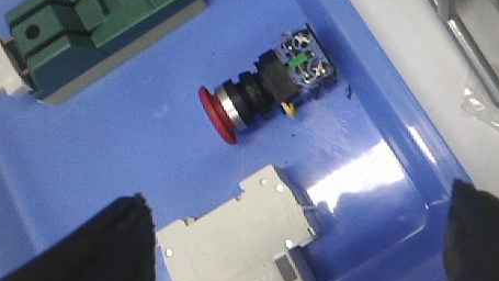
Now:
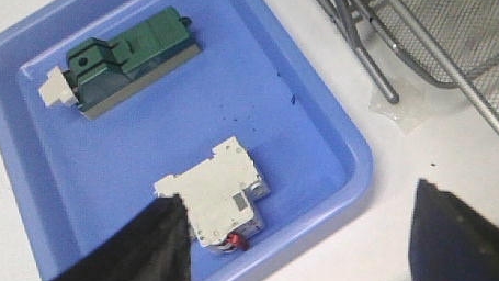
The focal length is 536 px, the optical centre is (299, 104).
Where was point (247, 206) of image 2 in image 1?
[296, 278]
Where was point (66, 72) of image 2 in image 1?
[8, 44]
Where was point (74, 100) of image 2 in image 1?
[24, 89]
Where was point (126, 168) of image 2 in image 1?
[111, 183]
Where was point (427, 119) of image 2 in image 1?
out of view
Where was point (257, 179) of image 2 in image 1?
[308, 234]
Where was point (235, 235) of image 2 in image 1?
out of view
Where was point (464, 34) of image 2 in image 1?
out of view
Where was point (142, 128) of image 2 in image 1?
[128, 124]
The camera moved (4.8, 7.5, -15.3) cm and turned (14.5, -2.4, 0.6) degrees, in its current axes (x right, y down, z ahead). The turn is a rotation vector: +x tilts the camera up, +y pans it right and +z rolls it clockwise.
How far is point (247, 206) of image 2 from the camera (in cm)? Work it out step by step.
Match in image 1: (296, 278)
Lens distortion: small
Without the rotation = (296, 278) rotated by (-14.5, 2.4, -0.6) degrees = (322, 445)
Parallax in y = 445 - 206 = 239 px
Pixels from centre = 445 - 104 = 341 px
Depth = (focal length * move down - pixels from centre * move ahead) / parallax = (536 * 7.5 - 341 * (-15.3)) / 239 = (4020 - (-5217.3)) / 239 = 9237.3 / 239 = 38.6 cm
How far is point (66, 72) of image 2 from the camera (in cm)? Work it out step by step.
Match in image 1: (8, 44)
Lens distortion: small
Without the rotation = (8, 44) rotated by (-14.5, 2.4, -0.6) degrees = (35, 183)
Parallax in y = 183 - 72 = 111 px
Pixels from centre = 183 - 104 = 79 px
Depth = (focal length * move down - pixels from centre * move ahead) / parallax = (536 * 7.5 - 79 * (-15.3)) / 111 = (4020 - (-1208.7)) / 111 = 5228.7 / 111 = 47.1 cm
